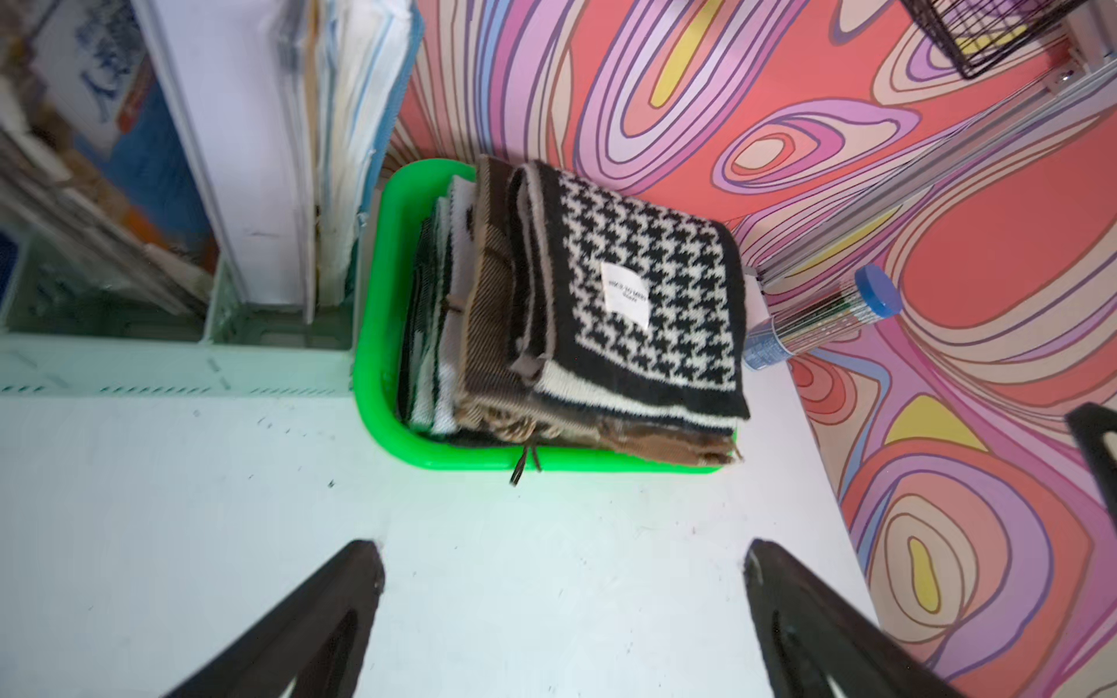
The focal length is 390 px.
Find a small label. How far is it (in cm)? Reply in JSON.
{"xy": [626, 289], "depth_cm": 29.7}
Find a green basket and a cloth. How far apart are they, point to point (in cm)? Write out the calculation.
Green basket: at (416, 185), depth ≈ 35.6 cm
Cloth: at (657, 374), depth ≈ 29.2 cm
Gap in the image plane ≈ 25.6 cm
Depth gap = 35.6 − 29.2 = 6.4 cm
Distance = √(gap in the image plane² + depth gap²) = √(25.6² + 6.4²) = 26.4 cm
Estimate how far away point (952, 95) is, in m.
0.497
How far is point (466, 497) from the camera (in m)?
0.356
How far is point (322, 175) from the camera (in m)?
0.219
